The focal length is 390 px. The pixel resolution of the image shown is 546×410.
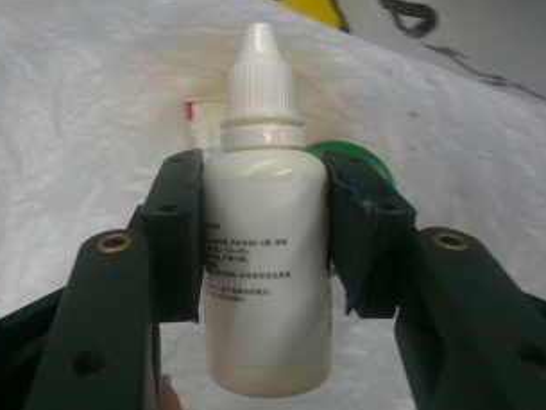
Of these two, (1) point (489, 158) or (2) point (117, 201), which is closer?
(2) point (117, 201)

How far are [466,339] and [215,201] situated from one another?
5.9 cm

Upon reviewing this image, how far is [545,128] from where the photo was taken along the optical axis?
0.245 metres

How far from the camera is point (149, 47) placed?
25.0cm

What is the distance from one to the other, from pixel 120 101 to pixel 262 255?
173mm

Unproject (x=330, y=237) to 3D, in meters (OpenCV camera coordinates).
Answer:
(0.014, 0.008, 0.099)

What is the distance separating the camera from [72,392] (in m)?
0.043

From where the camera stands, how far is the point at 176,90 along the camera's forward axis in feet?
0.757

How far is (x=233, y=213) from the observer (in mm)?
91

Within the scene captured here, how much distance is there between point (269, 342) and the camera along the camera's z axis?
9.4 centimetres

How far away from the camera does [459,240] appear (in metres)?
0.079

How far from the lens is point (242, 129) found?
9.2 centimetres

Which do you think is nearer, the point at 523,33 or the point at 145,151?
the point at 145,151

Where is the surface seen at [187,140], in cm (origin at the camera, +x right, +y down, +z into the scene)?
(-4.8, -3.5, 21.1)

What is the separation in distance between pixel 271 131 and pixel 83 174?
138mm

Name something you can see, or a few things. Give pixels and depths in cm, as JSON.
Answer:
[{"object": "white dropper bottle", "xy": [265, 262], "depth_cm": 8.9}]

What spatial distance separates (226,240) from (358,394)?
9.9cm

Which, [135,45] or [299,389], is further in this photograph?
[135,45]
